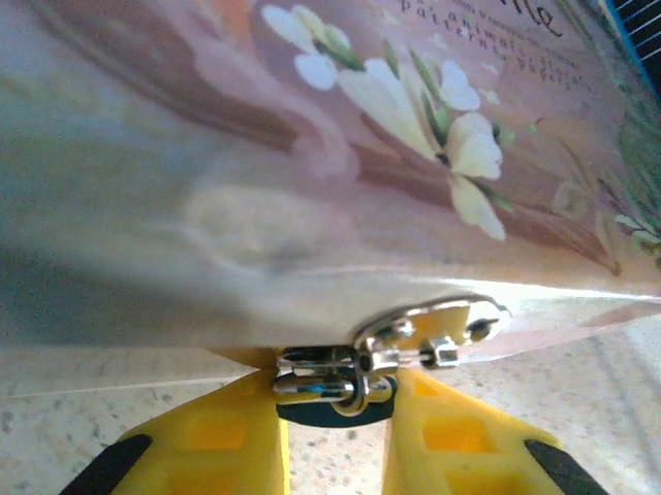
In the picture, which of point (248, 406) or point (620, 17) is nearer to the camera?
point (248, 406)

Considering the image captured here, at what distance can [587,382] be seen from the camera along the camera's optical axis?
24.3 cm

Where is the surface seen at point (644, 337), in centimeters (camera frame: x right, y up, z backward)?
(23.6, -6.8, -29.8)

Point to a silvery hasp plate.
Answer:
(434,325)

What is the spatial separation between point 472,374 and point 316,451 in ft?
0.295

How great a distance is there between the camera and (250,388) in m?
0.080

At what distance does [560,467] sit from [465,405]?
0.019 meters

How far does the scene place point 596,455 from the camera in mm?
228

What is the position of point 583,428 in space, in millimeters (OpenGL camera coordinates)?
(145, -104, -228)

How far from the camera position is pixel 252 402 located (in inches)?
2.91

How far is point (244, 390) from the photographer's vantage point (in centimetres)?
7.9

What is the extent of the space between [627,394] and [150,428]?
30.8 cm

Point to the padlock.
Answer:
[328, 384]

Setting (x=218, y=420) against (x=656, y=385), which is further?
(x=656, y=385)

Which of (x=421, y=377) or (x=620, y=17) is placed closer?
(x=421, y=377)

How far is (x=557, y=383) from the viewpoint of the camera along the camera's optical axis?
0.744 feet

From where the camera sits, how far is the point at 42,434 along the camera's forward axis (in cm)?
10.4

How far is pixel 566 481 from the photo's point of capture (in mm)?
53

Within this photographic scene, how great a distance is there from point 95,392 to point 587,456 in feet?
0.819
